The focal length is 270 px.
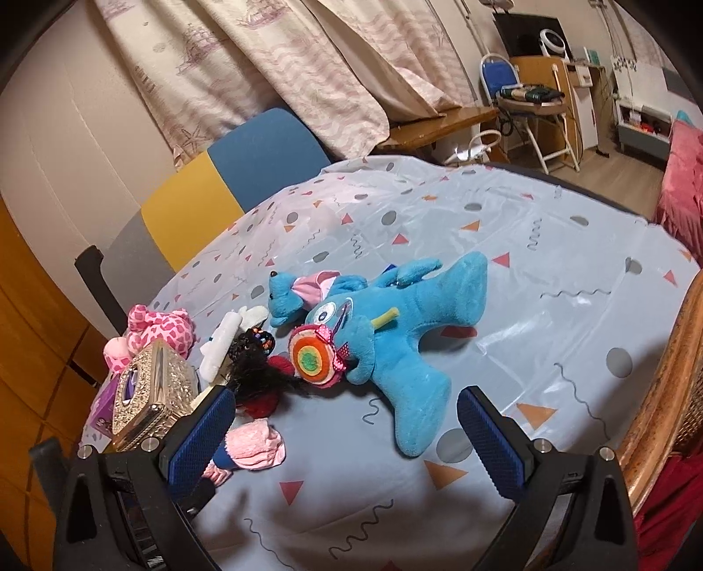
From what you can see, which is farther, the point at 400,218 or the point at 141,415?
the point at 400,218

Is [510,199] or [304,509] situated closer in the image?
[304,509]

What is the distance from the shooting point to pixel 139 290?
929 mm

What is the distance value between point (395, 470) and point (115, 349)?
1.777 feet

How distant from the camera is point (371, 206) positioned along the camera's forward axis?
1.559ft

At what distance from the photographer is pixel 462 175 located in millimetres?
467

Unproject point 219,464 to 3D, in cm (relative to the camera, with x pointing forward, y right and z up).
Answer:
(22.6, -13.3, -16.6)

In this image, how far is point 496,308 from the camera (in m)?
0.247

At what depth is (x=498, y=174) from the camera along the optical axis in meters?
0.420

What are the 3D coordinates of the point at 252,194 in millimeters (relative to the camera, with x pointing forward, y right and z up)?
(897, -344, 414)

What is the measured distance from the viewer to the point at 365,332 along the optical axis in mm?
212

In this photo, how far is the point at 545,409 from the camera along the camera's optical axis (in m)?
0.157

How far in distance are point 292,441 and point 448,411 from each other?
156 millimetres

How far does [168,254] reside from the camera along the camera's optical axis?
2.963 ft

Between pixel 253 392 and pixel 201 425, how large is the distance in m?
0.193

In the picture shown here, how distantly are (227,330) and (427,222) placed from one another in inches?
13.33

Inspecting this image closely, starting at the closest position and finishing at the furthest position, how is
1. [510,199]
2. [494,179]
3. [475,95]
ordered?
[510,199] < [494,179] < [475,95]
